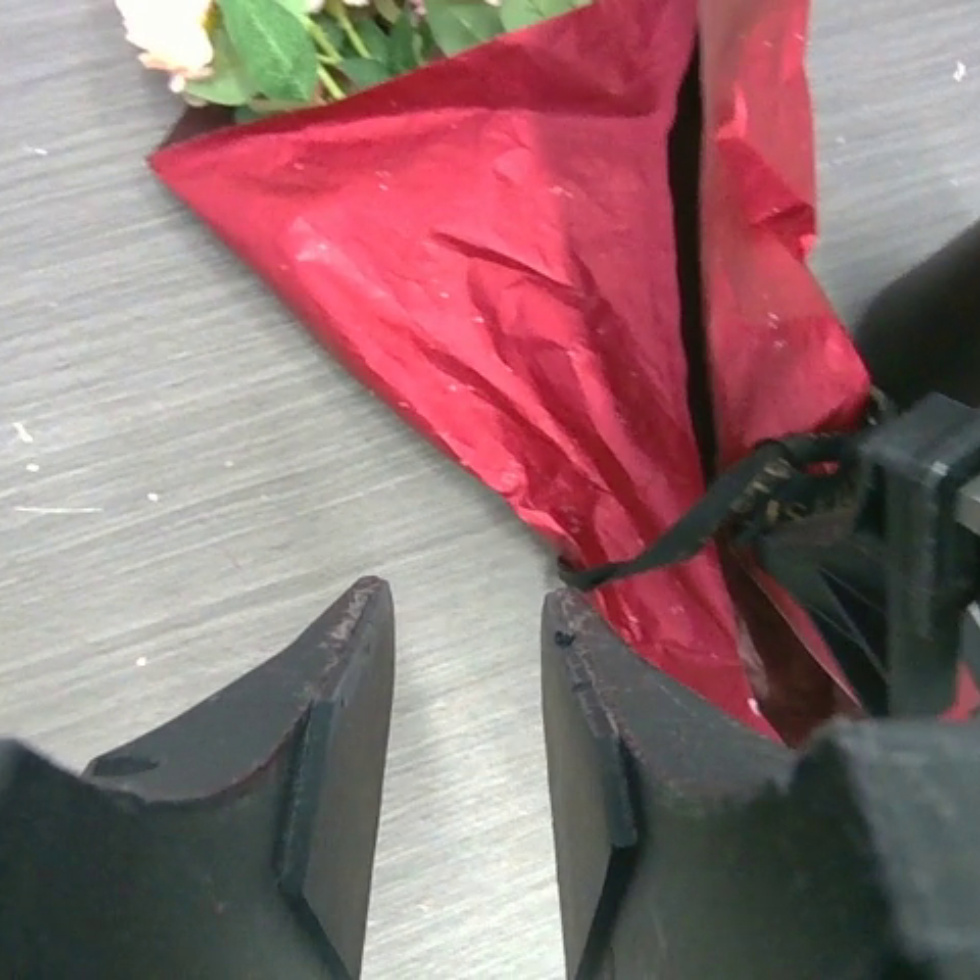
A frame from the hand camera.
In the left-right direction, the dark red wrapping paper at (444, 205) is displaced from the claw by 0.4 in to the left.
The dark red wrapping paper at (444, 205) lies ahead of the gripper tips, along the gripper axis, by 9.8 in.
